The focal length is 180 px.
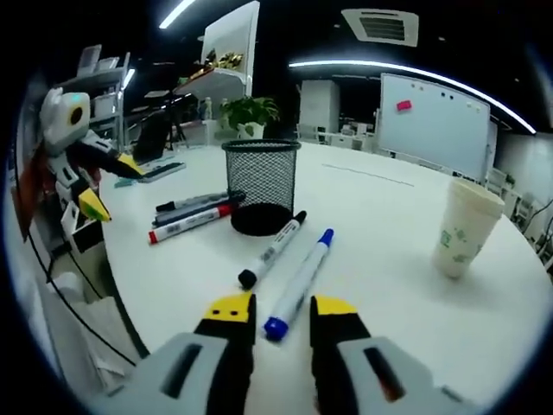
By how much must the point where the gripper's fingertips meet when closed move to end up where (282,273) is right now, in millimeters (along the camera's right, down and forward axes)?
(-13, 1, 22)

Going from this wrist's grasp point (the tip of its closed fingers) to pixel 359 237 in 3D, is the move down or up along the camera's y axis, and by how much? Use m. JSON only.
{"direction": "up", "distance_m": 0.020}

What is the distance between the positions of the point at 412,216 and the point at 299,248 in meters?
0.21

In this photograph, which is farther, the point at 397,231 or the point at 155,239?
the point at 397,231

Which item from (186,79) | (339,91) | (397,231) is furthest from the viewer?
(339,91)

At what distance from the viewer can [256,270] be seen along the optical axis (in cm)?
13.7

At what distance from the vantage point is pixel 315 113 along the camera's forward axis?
17.370 ft

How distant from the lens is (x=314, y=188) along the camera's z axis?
35.0cm

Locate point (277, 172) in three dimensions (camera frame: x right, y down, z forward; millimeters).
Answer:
(-7, -34, 175)

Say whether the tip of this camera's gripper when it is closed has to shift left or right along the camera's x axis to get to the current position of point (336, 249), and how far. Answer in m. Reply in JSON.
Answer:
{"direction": "right", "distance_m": 0.043}

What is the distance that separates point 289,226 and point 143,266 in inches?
6.42

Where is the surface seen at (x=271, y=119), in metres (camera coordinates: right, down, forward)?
(-0.080, -0.548, 1.042)

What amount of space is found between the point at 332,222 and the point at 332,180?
203 millimetres

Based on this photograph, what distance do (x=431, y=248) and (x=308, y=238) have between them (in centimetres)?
16.4

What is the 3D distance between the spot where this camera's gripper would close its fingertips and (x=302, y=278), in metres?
0.004

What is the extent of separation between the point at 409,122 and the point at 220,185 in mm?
1254

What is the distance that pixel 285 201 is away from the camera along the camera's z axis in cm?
19.7

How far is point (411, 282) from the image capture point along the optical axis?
0.13 m

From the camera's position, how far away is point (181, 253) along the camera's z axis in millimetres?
163

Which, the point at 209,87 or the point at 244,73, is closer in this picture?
the point at 244,73

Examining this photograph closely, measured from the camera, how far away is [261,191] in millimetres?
178

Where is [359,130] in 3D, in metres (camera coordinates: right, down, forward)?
(2.268, -2.340, 4.885)

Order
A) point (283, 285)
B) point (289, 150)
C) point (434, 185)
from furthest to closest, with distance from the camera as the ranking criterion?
point (434, 185), point (289, 150), point (283, 285)

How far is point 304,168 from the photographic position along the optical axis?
505mm

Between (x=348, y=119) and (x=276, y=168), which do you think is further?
(x=348, y=119)

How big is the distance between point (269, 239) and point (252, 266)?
0.06 metres

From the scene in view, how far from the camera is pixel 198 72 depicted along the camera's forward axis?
0.93 metres
